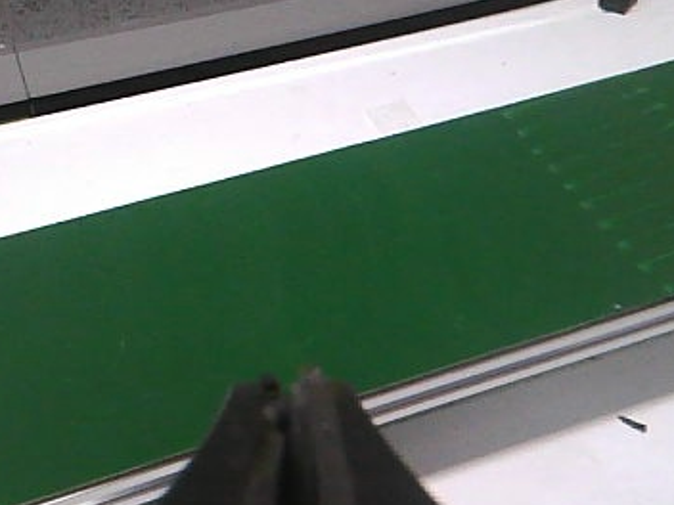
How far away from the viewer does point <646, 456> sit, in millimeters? The depth of point <646, 456> is 425 mm.
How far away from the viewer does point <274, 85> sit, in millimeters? The depth of point <274, 85> is 638 mm.
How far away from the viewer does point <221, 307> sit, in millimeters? The depth of point <221, 307> is 403 mm.
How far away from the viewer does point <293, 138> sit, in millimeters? The depth of point <293, 138> is 595 mm.
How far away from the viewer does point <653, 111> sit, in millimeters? The depth of point <653, 111> is 486 mm.
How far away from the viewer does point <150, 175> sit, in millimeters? The depth of point <150, 175> is 573 mm.
